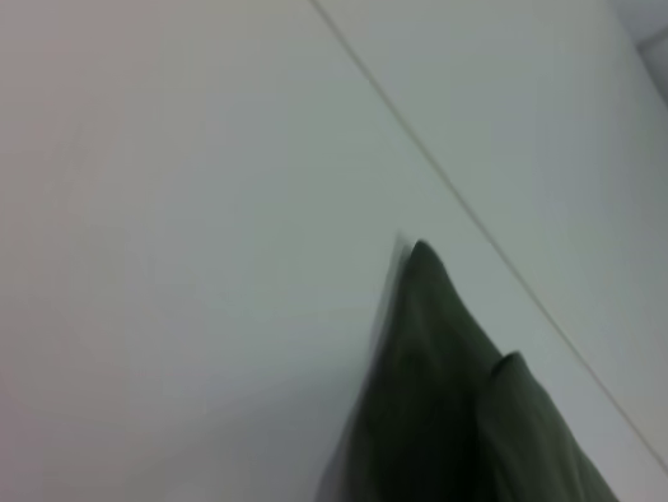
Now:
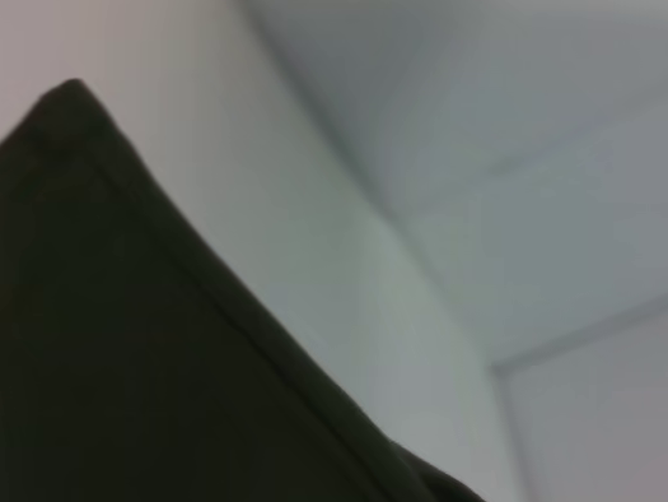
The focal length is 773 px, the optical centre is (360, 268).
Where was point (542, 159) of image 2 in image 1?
out of view
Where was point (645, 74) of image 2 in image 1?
out of view
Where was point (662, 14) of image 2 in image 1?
out of view
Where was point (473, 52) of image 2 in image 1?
out of view
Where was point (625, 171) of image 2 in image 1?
out of view
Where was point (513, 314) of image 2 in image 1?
out of view
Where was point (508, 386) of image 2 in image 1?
out of view
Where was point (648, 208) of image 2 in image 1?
out of view
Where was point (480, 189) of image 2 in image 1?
out of view
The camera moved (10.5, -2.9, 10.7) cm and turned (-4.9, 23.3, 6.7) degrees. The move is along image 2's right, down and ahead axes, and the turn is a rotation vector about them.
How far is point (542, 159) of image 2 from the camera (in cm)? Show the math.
Match in image 1: out of view, so can't triangulate
Depth: about 94.1 cm
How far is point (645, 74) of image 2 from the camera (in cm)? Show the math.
Match in image 1: out of view, so can't triangulate
Depth: about 87.5 cm
